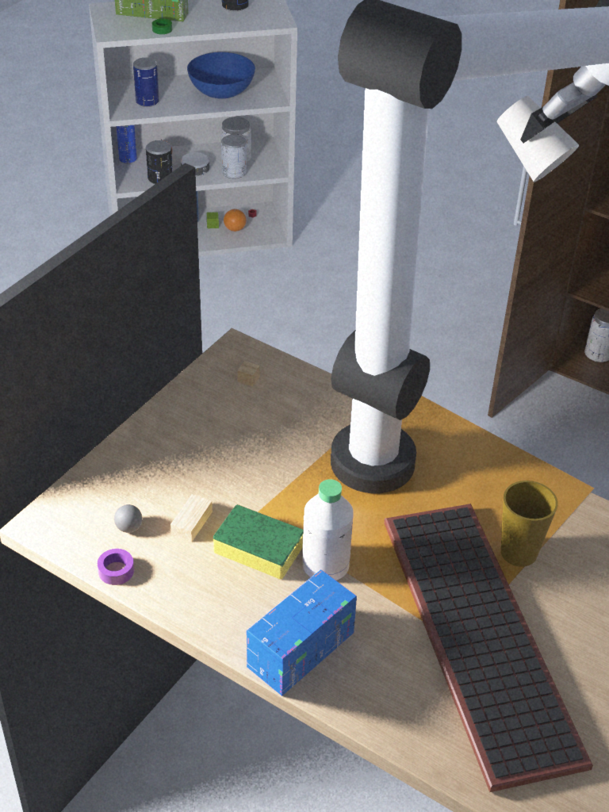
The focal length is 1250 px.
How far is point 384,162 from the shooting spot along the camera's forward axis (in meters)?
1.45

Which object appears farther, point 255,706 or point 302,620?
point 255,706

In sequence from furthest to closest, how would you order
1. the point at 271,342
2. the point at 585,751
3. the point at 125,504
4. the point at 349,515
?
the point at 271,342 → the point at 125,504 → the point at 349,515 → the point at 585,751

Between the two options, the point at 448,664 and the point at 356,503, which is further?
the point at 356,503

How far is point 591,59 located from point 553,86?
109.4 cm

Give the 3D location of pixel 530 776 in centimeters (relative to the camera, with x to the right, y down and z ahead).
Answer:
(26.7, 43.8, 147.2)

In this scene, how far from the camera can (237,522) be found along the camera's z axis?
172.4 cm

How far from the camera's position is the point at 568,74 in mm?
2687

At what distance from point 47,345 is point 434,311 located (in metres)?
2.01

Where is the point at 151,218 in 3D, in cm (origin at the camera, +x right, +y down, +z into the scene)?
(-23.3, -28.5, 189.0)

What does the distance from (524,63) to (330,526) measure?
2.057ft

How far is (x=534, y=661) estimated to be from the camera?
1.59m

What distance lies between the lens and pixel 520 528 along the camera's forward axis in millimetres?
1663

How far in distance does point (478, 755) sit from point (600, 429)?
1931 mm

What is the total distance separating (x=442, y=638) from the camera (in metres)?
1.61

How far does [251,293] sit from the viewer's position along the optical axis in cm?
368.8

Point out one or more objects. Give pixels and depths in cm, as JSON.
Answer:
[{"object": "keyboard", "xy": [486, 650], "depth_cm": 160.0}, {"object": "bottle", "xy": [327, 531], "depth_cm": 162.6}]

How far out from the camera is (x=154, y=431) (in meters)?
1.90
